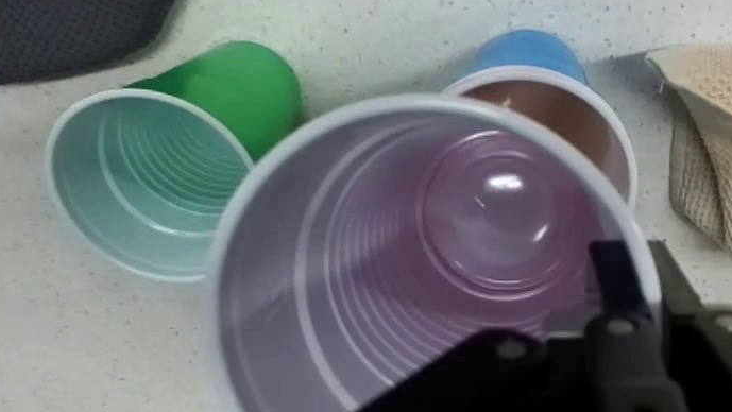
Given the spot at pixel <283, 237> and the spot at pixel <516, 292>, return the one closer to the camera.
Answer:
The spot at pixel <283, 237>.
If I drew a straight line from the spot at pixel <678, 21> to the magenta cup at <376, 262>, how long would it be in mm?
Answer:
Estimated: 235 mm.
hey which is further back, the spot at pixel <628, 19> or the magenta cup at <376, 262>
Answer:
The spot at pixel <628, 19>, by depth.
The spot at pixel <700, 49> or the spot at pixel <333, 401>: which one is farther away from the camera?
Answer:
I'd go with the spot at pixel <700, 49>.
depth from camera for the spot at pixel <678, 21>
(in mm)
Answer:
About 372 mm from the camera.
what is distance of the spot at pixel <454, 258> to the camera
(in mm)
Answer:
It's 259 mm away.
